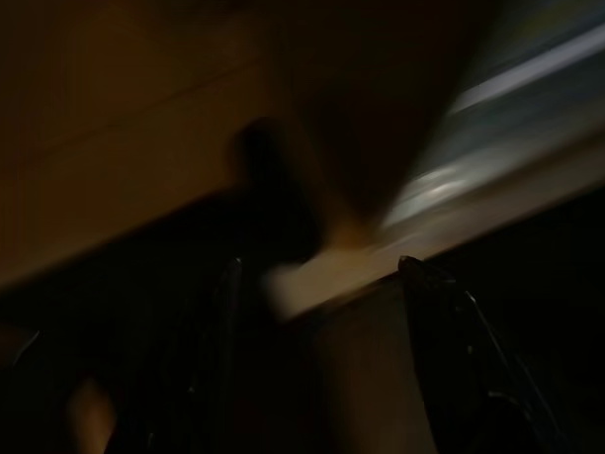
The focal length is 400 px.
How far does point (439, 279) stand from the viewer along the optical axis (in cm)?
9.2

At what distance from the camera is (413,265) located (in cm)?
10.2

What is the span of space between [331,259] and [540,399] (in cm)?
41.8

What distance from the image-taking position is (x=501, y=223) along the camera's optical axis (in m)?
0.480

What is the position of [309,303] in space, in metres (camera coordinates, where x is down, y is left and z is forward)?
(0.089, -0.009, 0.471)

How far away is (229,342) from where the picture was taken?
0.085m

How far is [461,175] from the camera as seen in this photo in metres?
0.425

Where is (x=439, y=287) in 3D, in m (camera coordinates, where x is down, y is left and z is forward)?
(0.013, -0.030, 0.089)

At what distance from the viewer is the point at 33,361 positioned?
0.440 metres

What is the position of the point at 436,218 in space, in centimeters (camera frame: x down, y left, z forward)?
(-1.1, -16.1, 48.5)

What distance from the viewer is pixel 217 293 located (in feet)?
0.296

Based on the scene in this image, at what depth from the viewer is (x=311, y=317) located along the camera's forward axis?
18.38 inches

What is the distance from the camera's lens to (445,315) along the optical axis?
8.2cm
